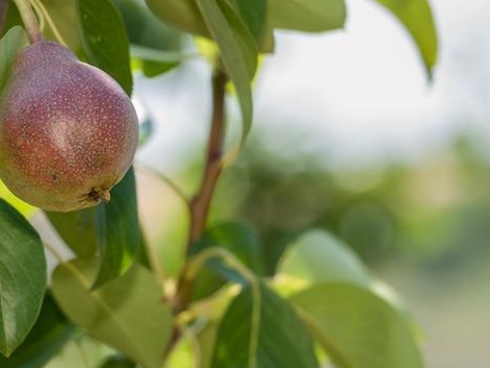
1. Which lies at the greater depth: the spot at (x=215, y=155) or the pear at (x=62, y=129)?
The spot at (x=215, y=155)
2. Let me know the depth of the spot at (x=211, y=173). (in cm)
Around 89.2 centimetres
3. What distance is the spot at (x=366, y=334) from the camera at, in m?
Around 0.834 metres
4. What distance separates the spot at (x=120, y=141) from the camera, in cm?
Around 53.4 centimetres
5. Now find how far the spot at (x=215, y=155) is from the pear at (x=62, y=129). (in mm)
Around 370 millimetres
